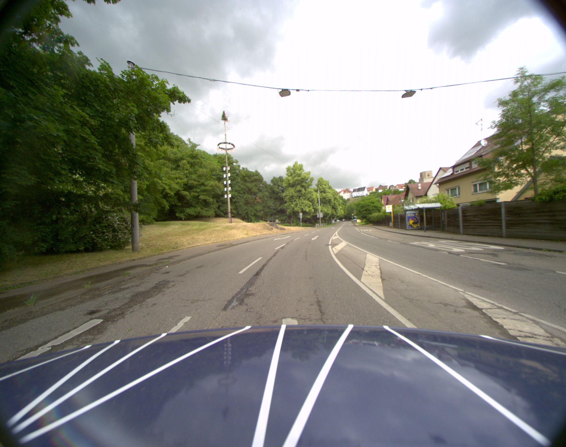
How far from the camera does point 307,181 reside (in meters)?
47.0

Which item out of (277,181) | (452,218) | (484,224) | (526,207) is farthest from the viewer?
(277,181)

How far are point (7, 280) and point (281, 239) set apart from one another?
16.3m

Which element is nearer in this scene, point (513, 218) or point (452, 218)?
point (513, 218)

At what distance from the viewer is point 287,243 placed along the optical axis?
52.7 feet

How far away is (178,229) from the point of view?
21.3m

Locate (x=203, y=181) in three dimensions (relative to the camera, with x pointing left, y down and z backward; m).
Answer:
(15.12, -8.38, -37.47)

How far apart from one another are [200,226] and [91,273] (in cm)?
2034

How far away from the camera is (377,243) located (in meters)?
14.2

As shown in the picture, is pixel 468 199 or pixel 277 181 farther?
pixel 277 181

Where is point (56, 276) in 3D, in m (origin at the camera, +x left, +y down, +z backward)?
(7.47, 1.67, -6.53)

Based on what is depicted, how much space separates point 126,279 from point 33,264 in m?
5.54

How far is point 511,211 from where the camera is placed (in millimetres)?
10979

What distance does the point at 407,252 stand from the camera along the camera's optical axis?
10.1 meters

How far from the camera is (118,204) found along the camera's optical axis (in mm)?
7819

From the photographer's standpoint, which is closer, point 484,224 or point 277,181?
point 484,224

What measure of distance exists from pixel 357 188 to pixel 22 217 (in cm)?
3844

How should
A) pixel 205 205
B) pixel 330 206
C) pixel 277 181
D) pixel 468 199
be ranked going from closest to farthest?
pixel 468 199, pixel 205 205, pixel 330 206, pixel 277 181

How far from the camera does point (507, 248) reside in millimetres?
9254

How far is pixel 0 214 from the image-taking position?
4.48 m

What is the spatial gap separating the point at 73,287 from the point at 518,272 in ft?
42.8

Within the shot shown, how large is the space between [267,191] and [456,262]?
5813cm

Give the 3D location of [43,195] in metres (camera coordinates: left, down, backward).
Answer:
(7.94, -1.00, -6.56)
